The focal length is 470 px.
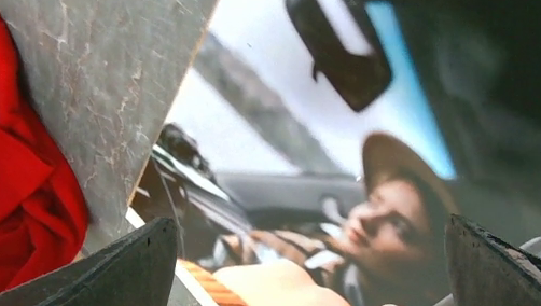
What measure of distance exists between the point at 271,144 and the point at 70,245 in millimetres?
211

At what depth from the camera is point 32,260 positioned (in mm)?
315

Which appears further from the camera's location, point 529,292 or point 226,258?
point 226,258

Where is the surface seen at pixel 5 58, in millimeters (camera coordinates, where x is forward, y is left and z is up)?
(323, 172, 62)

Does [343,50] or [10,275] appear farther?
[10,275]

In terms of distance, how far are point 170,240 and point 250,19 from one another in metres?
0.095

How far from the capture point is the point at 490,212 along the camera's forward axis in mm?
159

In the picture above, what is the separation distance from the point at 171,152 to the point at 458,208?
160mm

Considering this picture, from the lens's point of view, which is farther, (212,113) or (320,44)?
(212,113)

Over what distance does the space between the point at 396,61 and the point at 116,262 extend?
0.108 m

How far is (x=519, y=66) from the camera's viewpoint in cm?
13.3

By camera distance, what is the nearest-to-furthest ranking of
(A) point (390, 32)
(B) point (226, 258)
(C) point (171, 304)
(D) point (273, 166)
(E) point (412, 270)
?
1. (A) point (390, 32)
2. (E) point (412, 270)
3. (D) point (273, 166)
4. (B) point (226, 258)
5. (C) point (171, 304)

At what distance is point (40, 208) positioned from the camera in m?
0.351

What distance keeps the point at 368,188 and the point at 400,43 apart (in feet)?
0.205

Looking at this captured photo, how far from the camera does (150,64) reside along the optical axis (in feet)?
0.818

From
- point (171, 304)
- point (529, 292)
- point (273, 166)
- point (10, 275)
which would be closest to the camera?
point (529, 292)

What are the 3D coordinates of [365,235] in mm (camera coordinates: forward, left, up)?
(201, -42, -36)

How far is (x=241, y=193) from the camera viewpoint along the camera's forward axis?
244mm

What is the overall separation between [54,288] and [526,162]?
0.136m

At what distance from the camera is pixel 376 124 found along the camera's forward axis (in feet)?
0.568

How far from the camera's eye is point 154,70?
24.9cm

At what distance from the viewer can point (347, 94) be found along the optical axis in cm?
17.6

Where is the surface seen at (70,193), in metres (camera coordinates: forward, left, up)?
(0.361, 0.148, -0.030)
